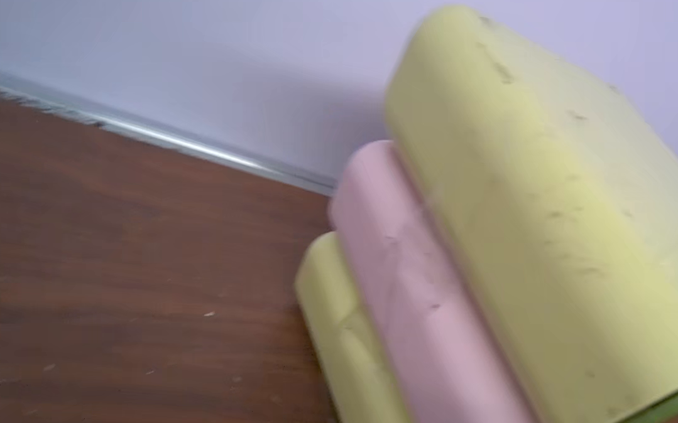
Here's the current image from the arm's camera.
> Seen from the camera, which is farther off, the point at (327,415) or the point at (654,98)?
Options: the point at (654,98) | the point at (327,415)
the point at (654,98)
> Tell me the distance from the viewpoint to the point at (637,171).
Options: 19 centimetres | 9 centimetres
19 centimetres
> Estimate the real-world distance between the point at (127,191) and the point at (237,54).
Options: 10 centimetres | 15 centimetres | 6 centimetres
15 centimetres
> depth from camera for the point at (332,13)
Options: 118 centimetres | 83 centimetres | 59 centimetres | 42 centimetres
42 centimetres
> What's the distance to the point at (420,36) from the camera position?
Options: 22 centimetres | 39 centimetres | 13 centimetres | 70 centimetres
22 centimetres
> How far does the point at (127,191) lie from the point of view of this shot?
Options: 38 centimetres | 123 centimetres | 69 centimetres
38 centimetres
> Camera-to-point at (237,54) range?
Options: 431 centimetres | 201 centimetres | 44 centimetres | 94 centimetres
44 centimetres
